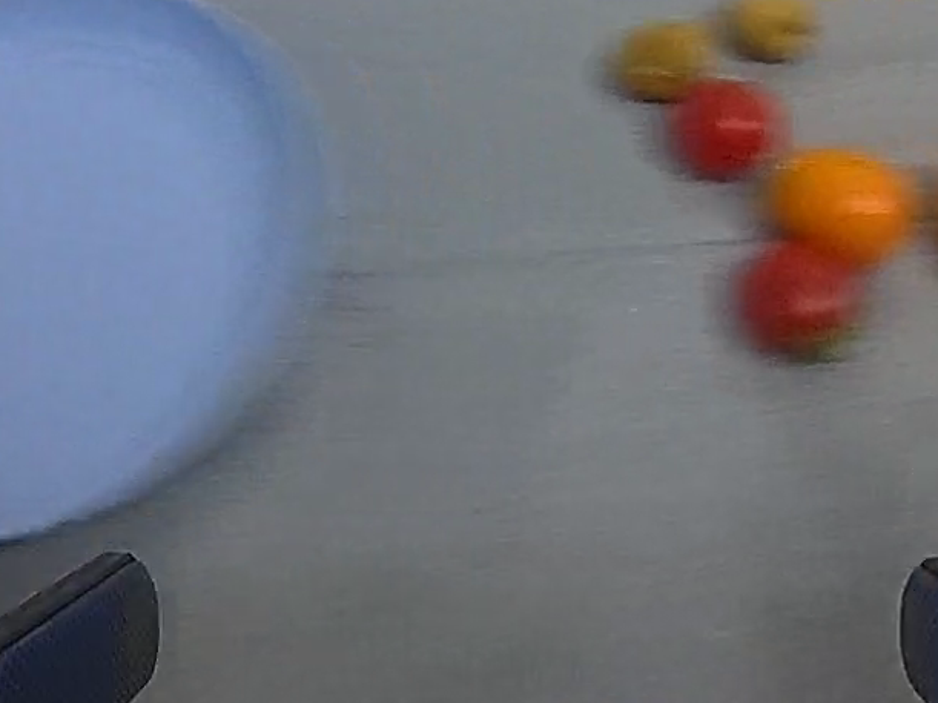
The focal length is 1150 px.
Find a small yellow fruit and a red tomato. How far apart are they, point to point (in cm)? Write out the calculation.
Small yellow fruit: pixel (659, 57), depth ≈ 35.4 cm
Red tomato: pixel (726, 126), depth ≈ 33.7 cm
Offset in the image plane ≈ 3.0 cm
Depth offset = 35.4 − 33.7 = 1.7 cm
Total distance = √(offset in the image plane² + depth offset²) = √(3.0² + 1.7²) = 3.4 cm
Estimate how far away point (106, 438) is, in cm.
28.5
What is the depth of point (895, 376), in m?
0.312
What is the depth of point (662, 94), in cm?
35.9
